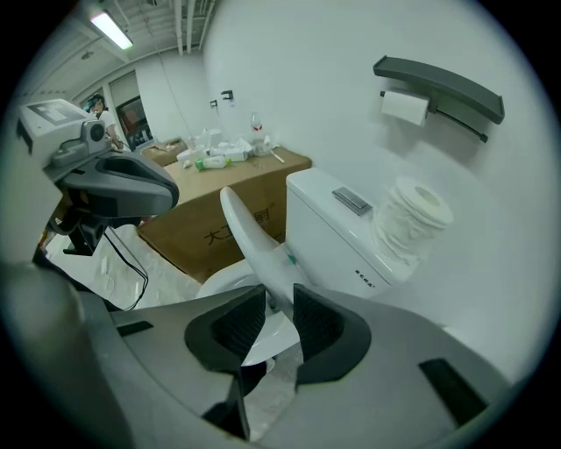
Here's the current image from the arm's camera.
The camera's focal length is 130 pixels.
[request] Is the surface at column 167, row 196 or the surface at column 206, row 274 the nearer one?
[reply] the surface at column 167, row 196
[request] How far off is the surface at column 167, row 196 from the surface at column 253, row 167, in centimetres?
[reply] 54.2 cm
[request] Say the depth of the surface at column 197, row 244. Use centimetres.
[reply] 56.1 cm
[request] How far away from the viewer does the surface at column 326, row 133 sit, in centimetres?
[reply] 46.6 cm
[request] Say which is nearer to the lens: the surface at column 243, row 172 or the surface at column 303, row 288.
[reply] the surface at column 303, row 288
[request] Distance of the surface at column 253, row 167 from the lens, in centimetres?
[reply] 58.0 cm
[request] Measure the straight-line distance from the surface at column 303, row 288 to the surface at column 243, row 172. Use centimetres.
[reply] 56.0 cm
